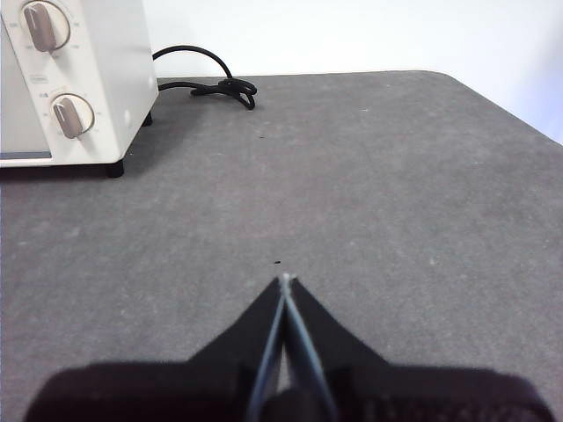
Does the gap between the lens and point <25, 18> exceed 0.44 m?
no
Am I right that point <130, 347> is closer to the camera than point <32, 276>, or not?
yes
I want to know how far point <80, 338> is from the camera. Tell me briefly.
Seen from the camera, point <80, 338> lies at a depth of 0.255 m.
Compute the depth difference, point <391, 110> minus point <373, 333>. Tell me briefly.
The extra depth of point <391, 110> over point <373, 333> is 0.345 m.
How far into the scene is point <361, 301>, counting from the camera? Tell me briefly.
Measured from the camera, point <361, 301> is 0.285 m away.
